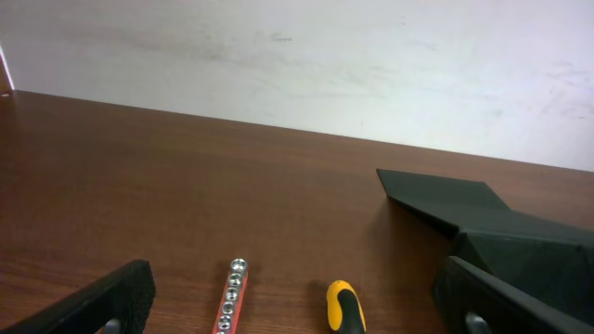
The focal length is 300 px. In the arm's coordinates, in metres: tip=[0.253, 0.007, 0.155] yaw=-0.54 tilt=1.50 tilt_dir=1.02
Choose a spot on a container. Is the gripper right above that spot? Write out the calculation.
Container: pixel (524, 246)
Spot straight below the gripper: below the image
Gap right in the image ~ 0.233 m
Gap up in the image ~ 0.143 m
Image right, in the arm's axes = (cos(yaw), sin(yaw)) = (cos(-0.54), sin(-0.54)) = (0.858, -0.514)
Image up, in the arm's axes = (-sin(yaw), cos(yaw)) = (0.514, 0.858)
Move = gap right * image right + gap up * image up = 0.233 * (0.858, -0.514) + 0.143 * (0.514, 0.858) = (0.273, 0.003) m
Goal = tip + move = (0.253, 0.007) + (0.273, 0.003) = (0.526, 0.010) m
Length of the move = sqrt(0.273**2 + 0.003**2) = 0.273 m
Lined up (within 0.02 m)? 0.273 >= 0.02, so no
